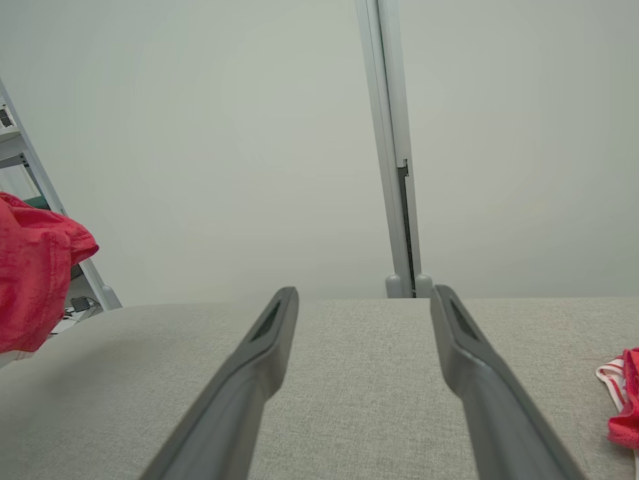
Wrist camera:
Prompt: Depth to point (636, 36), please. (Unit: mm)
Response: 469

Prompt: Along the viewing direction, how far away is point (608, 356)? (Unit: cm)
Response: 25.2

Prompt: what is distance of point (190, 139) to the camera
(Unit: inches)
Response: 33.2

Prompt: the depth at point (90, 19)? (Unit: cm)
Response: 81.8

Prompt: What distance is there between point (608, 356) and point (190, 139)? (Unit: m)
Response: 0.882

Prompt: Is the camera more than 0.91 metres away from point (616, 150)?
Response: No.

